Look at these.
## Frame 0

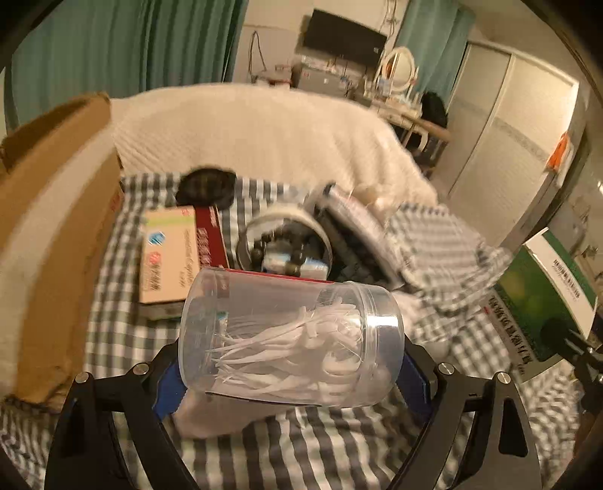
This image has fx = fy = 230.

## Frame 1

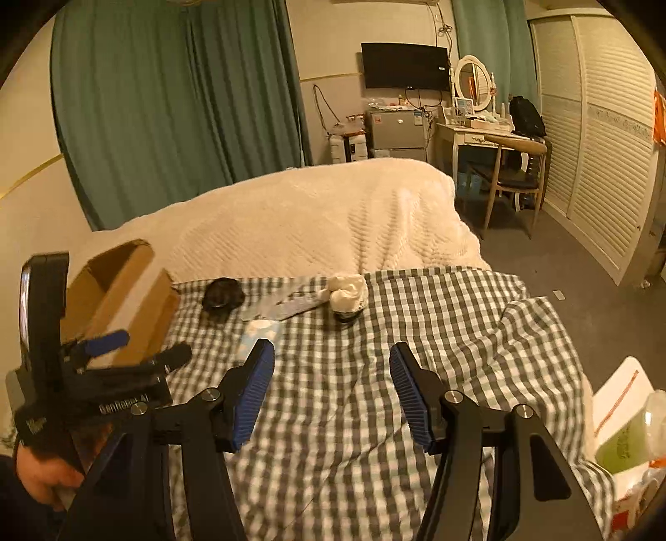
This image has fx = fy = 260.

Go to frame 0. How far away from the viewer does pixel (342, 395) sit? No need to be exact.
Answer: Roughly 78 millimeters.
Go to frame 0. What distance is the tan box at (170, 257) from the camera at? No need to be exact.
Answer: I'd estimate 173 millimeters.
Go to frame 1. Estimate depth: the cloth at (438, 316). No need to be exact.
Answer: It's roughly 329 millimeters from the lens.
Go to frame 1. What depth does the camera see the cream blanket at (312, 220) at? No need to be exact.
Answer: I'd estimate 502 millimeters.
